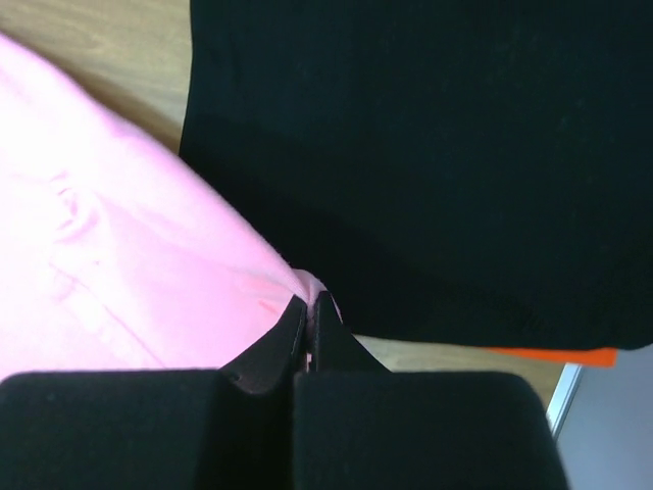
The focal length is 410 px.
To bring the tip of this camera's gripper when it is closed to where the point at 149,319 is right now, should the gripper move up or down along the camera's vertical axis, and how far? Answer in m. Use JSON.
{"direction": "down", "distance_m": 0.022}

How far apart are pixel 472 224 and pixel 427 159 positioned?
0.044 meters

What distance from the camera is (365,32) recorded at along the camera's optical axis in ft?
0.738

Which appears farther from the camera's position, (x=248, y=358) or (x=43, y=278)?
(x=43, y=278)

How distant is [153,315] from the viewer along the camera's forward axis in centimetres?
23.3

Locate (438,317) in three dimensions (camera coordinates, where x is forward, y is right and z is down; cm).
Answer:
(23.5, 6.4, 4.1)

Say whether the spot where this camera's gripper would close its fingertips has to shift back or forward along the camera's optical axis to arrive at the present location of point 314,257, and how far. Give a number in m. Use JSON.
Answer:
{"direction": "forward", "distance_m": 0.092}

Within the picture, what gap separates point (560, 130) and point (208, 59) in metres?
0.208

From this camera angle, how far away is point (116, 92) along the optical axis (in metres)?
0.275

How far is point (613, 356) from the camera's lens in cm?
24.9

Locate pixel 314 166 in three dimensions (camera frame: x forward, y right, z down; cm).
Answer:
(23.6, -0.8, -4.7)

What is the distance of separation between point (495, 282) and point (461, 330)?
0.035m

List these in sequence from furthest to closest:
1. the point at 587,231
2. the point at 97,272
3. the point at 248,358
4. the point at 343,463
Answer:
the point at 97,272, the point at 587,231, the point at 248,358, the point at 343,463

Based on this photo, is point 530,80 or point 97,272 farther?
point 97,272

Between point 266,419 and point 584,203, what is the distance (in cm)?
22.4

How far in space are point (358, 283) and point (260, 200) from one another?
0.251ft

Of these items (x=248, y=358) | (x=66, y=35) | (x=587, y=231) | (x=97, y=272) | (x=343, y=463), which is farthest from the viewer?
(x=66, y=35)

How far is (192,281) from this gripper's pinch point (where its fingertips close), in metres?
0.100

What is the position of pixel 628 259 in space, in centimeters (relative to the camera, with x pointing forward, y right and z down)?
(20.8, 15.6, 0.6)

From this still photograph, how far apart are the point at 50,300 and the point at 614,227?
1.108 ft

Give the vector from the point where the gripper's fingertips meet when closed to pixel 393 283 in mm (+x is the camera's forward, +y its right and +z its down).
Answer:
(86, 43, 1)

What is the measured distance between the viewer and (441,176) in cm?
22.6

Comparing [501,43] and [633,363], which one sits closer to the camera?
[501,43]

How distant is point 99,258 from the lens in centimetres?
23.5

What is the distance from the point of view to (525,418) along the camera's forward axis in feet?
0.104

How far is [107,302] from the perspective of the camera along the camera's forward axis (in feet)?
0.794

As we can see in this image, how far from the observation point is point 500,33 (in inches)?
8.51
